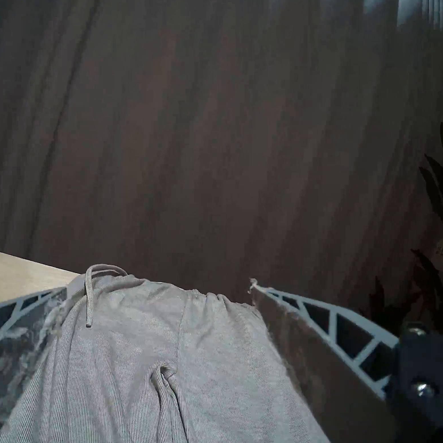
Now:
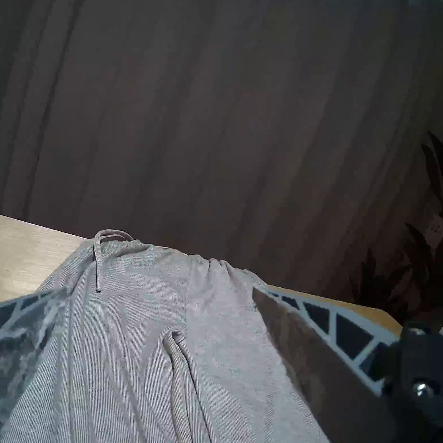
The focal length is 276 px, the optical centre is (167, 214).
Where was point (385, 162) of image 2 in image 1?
[386, 190]
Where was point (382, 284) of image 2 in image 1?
[393, 314]
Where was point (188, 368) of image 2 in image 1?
[176, 404]
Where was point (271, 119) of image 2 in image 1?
[267, 154]
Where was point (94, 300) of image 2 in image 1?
[83, 335]
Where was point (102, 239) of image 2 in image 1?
[94, 274]
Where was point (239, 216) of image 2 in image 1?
[242, 251]
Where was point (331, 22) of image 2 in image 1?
[320, 58]
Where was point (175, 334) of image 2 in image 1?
[164, 369]
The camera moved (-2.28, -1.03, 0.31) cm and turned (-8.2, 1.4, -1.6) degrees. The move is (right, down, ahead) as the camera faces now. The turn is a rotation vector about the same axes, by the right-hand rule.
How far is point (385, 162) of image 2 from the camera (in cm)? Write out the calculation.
Same point in image 1: (386, 190)
Lens distortion: too large to triangulate
Depth by eye ≈ 116.1 cm
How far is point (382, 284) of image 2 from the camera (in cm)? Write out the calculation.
Same point in image 1: (393, 314)
Lens distortion: too large to triangulate
Depth by eye ≈ 113.0 cm
